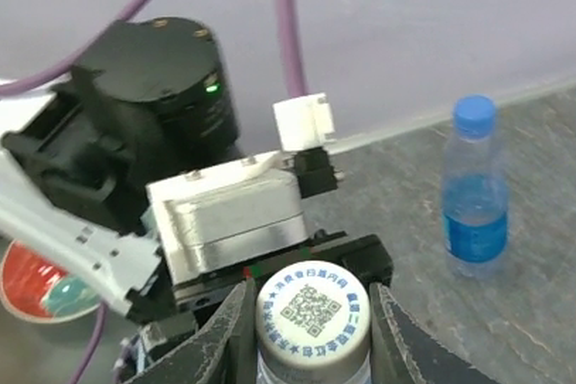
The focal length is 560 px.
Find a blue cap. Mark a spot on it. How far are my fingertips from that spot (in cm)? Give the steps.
Where the fingertips would meet: at (315, 299), depth ≈ 14.9 cm
Blue cap: at (474, 111), depth ≈ 43.4 cm
Ahead = object depth - fingertip depth = 43.4 - 14.9 = 28.5 cm
Right of the fingertips ≈ 12.1 cm
Down from the fingertips ≈ -10.8 cm
Straight-line distance = sqrt(ahead^2 + right^2 + down^2) = sqrt(28.5^2 + 12.1^2 + (-10.8)^2) = 32.8 cm
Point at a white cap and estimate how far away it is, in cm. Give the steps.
Location: (314, 302)
Edges: (258, 332), (368, 332)
Apparent size = 368 - 258 = 110 px
Physical size ≈ 2.4 cm
Distance from the camera = focal length * physical size / apparent size = 560 * 2.4 / 110 = 12.2 cm
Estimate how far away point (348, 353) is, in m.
0.097
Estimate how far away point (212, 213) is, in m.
0.176
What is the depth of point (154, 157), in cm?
25.7
